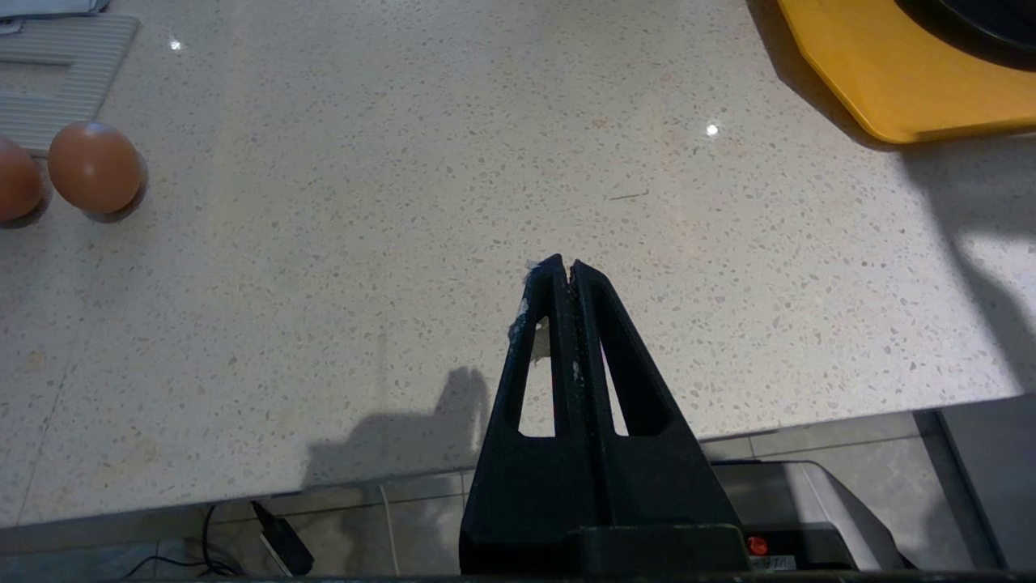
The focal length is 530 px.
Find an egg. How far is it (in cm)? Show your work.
Pixel: (95, 163)
Endpoints: (95, 121), (95, 212)
Size in pixels = 212 - 121 = 91 px
Actual size ≈ 5.5 cm
Distance from the camera = focal length * actual size / size in pixels = 530 * 5.5 / 91 = 32.0 cm
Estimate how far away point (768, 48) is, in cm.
38.3
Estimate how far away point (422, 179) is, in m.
0.337
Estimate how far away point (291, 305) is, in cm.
30.6
